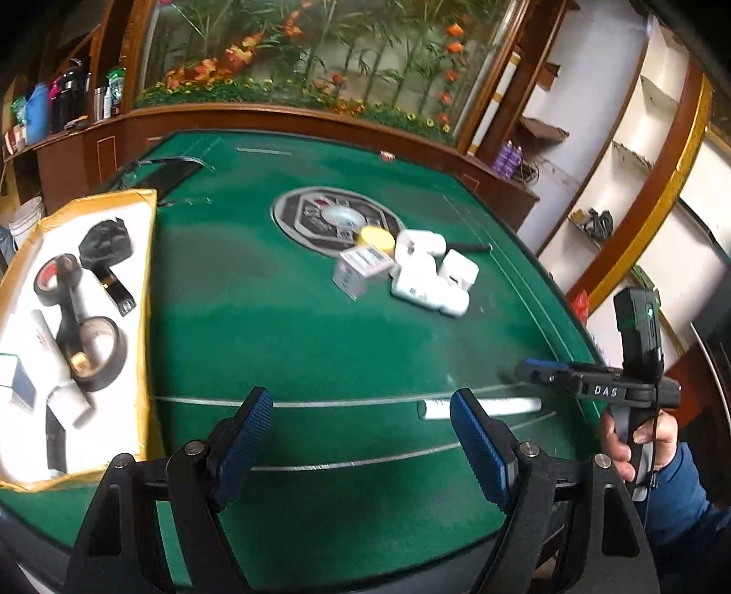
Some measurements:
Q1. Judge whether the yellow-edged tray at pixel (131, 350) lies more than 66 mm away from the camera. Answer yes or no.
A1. yes

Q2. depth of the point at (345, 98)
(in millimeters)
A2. 1055 mm

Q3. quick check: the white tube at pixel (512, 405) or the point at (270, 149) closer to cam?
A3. the white tube at pixel (512, 405)

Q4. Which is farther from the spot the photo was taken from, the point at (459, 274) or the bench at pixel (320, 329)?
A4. the point at (459, 274)

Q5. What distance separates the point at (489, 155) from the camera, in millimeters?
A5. 1371 mm

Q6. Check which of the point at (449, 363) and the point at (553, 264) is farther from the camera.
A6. the point at (553, 264)

